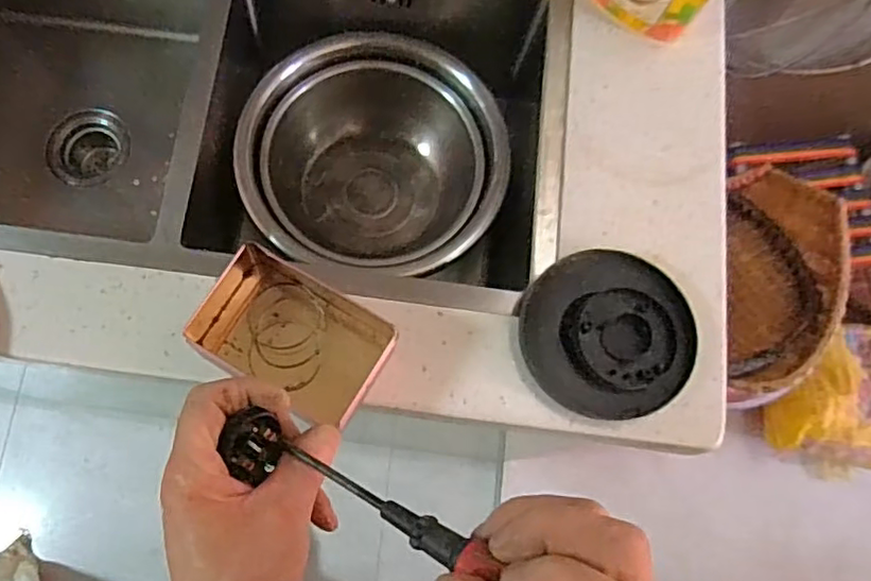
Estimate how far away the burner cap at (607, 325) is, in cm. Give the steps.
Edge pixels: (517, 335), (697, 335)
Real size ≈ 16.1 cm
Apparent size = 697 - 517 = 180 px
Focal length ≈ 650 px
Depth = focal length · real size / apparent size = 650 · 16.1 / 180 = 58.1 cm
